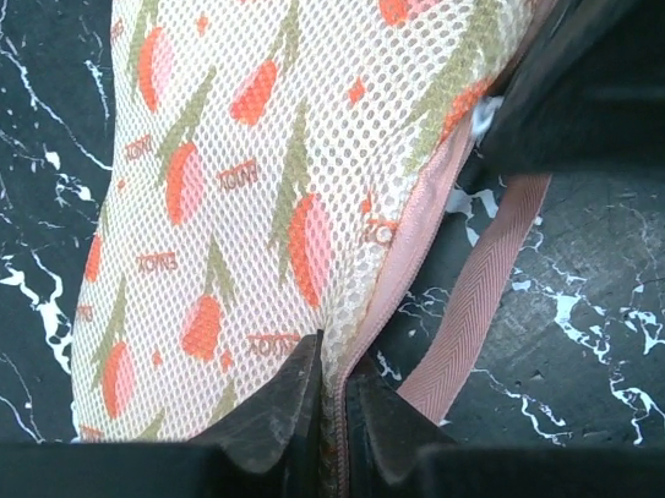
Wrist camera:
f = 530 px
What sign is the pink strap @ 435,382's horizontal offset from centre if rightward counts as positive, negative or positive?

Positive

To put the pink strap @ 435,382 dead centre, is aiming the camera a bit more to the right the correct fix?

Yes

